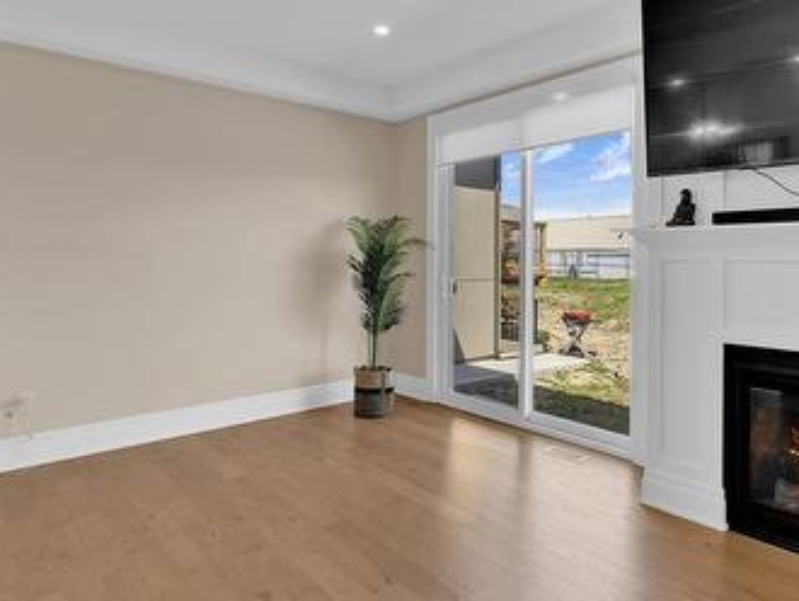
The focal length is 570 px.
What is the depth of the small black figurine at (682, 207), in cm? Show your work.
Edges: (683, 188), (683, 226)
Real span ≈ 18.5 cm
Span in the image = 226 - 188 = 38 px
Distance = focal length * real span / span in the image = 570 * 18.5 / 38 = 277.5 cm
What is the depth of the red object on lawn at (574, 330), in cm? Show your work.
Edges: (577, 309), (570, 355)
Real span ≈ 34.2 cm
Span in the image = sqrt((577 - 570)^2 + (355 - 309)^2) = 47 px
Distance = focal length * real span / span in the image = 570 * 34.2 / 47 = 414.8 cm
